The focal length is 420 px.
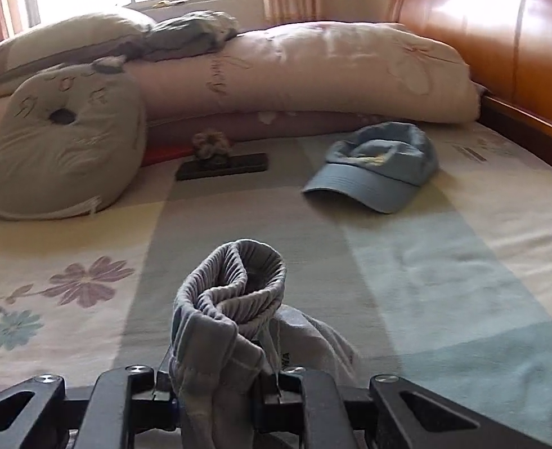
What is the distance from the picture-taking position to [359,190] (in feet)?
1.81

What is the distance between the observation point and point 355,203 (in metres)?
0.58

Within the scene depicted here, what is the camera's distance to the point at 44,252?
1.692ft

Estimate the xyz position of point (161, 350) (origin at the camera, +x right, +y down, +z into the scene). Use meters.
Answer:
(-0.099, 0.110, 0.345)

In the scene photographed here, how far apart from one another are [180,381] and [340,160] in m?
0.55

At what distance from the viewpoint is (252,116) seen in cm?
85.0

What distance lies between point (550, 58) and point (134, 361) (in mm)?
913

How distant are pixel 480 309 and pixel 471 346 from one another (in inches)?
2.13

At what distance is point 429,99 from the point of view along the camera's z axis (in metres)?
0.82

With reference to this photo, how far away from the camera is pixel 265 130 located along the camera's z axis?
0.86m

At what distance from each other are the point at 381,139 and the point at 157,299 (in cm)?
43.1

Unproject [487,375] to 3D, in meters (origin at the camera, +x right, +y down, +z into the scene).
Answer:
(0.175, 0.117, 0.292)

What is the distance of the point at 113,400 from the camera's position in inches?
2.99

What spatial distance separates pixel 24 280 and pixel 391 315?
434mm

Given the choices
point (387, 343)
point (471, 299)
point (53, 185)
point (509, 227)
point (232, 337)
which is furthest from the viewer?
point (53, 185)

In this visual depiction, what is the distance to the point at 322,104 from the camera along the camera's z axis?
32.92 inches

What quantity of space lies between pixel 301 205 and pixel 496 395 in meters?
0.37

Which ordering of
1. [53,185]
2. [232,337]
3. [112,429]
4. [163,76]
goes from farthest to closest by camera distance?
[163,76] > [53,185] > [232,337] > [112,429]

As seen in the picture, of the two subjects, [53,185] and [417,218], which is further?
[53,185]

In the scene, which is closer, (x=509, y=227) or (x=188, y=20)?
(x=509, y=227)

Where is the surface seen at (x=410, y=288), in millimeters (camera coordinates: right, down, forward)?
(137, 62, 405)

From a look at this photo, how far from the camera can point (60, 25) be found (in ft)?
2.67

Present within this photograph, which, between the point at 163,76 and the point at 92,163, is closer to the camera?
the point at 92,163
